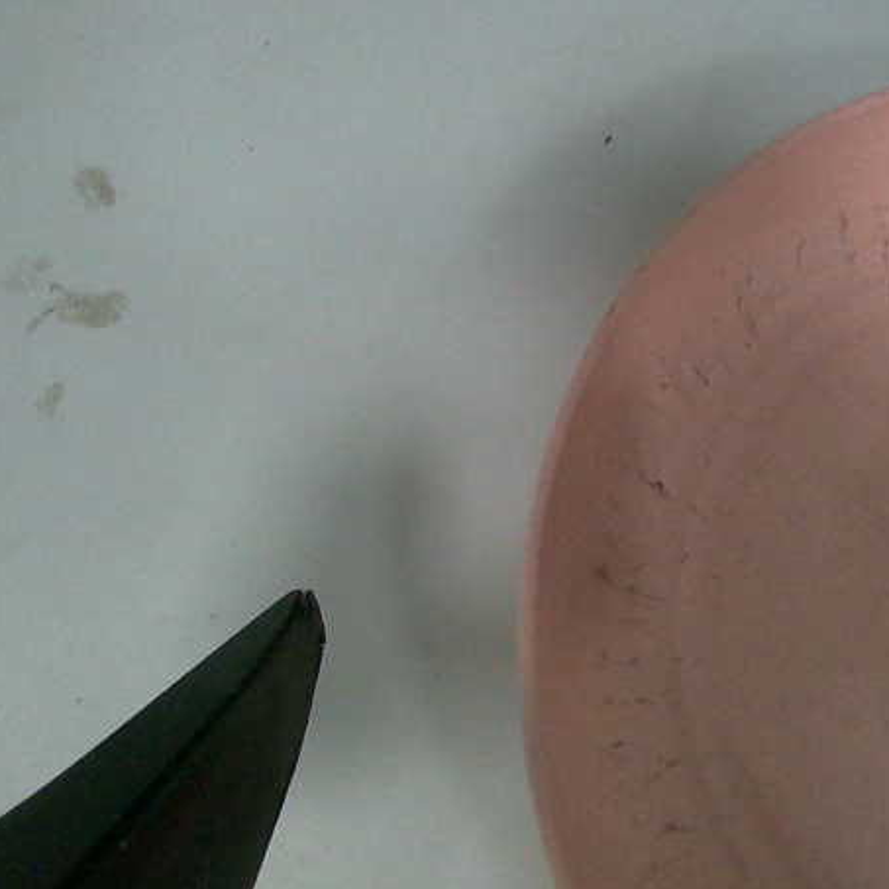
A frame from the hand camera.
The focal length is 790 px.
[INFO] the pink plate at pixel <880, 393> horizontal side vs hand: right
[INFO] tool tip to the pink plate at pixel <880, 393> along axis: 0.072 m
